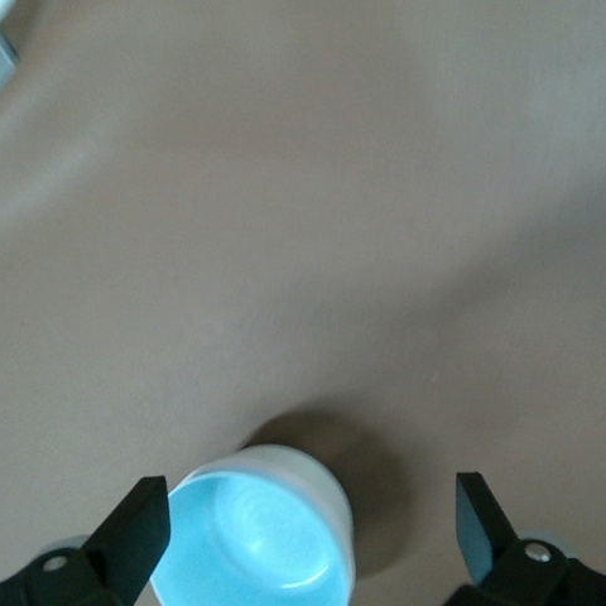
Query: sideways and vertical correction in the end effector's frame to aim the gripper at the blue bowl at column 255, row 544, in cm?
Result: To line the gripper up with the blue bowl at column 255, row 544 in its own frame, it should move 4.3cm left and 10.3cm down.
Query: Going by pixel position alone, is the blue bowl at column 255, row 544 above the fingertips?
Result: No.
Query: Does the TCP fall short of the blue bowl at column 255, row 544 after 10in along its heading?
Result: no
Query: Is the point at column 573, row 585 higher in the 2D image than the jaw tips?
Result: No.
